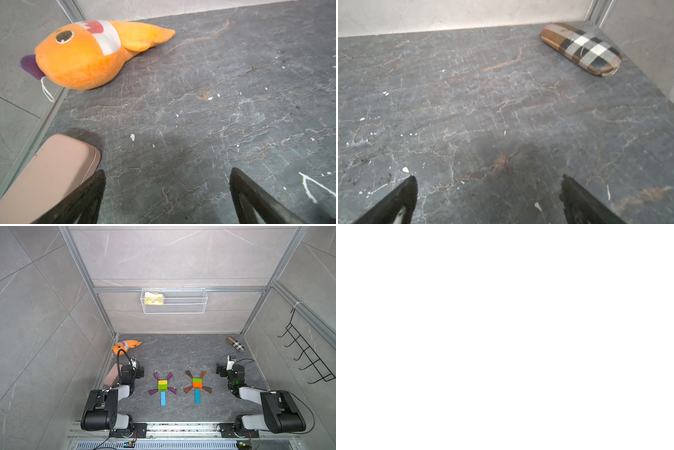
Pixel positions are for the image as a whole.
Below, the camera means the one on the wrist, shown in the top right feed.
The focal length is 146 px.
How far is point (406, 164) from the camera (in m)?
0.186
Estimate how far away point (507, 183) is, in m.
0.167
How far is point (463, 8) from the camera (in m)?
0.379
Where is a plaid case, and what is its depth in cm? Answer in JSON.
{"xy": [582, 47], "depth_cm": 26.2}
